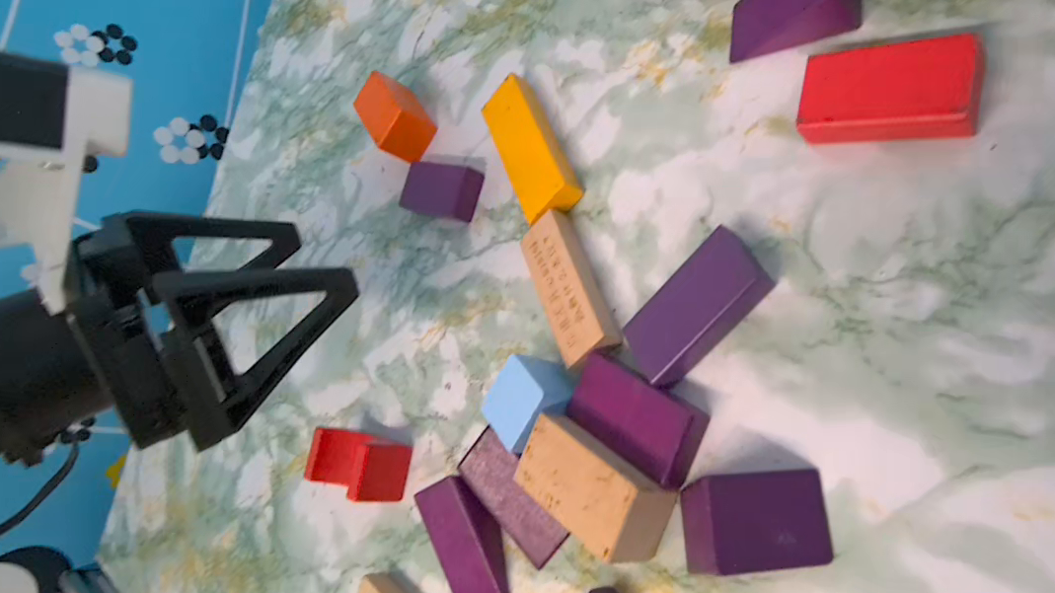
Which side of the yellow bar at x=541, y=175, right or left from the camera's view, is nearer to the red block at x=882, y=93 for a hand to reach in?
right
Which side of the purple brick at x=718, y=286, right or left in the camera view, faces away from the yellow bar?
right
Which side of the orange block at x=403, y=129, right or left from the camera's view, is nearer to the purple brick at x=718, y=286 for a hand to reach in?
right
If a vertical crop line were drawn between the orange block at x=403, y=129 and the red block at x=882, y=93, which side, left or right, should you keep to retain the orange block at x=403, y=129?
left
